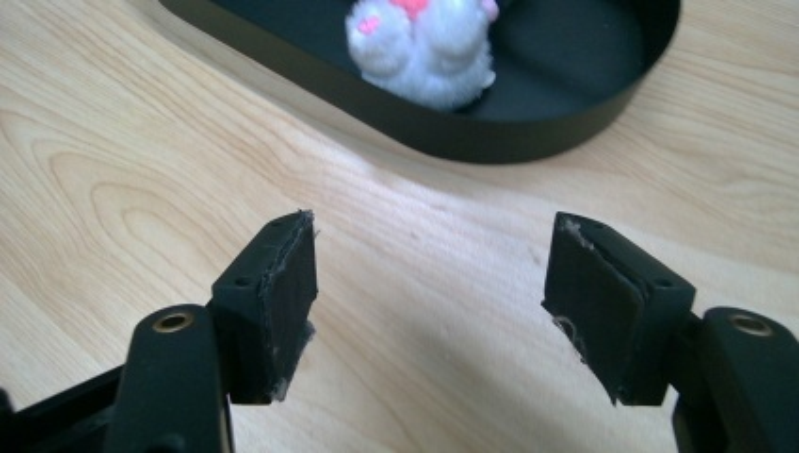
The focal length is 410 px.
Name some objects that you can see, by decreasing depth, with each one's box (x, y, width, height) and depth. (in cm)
- black tray: [160, 0, 520, 164], 19.0 cm
- white plush toy: [345, 0, 154, 109], 14.5 cm

